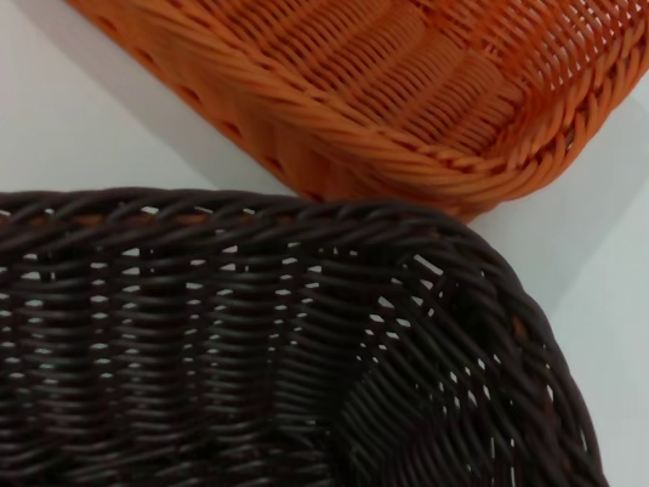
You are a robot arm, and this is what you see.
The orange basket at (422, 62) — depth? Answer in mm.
348 mm

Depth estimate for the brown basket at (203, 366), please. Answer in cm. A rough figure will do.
20 cm

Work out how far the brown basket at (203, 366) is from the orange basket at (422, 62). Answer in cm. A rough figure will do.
20 cm

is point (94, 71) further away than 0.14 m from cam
yes

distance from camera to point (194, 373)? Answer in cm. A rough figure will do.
21 cm

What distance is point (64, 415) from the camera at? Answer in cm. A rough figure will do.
20 cm

